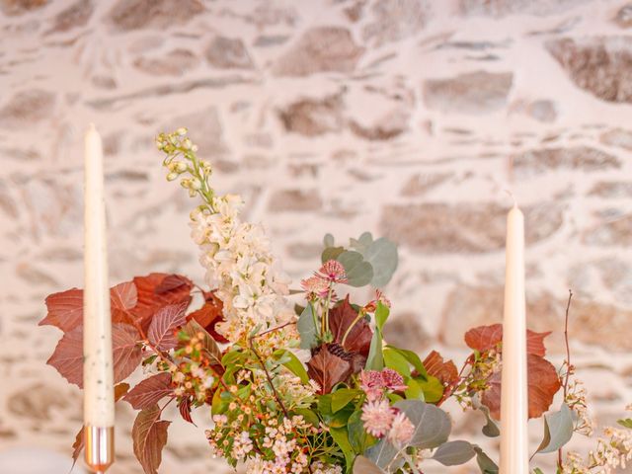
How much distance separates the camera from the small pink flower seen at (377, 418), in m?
About 0.729 metres.
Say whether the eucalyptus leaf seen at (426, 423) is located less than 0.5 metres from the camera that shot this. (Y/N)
N.
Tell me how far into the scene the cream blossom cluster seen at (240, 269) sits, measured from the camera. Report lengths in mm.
About 826 millimetres.
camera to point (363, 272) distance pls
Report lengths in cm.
About 89.1 centimetres.
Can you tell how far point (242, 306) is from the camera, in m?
About 0.818 metres.
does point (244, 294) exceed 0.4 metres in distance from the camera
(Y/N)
Y.
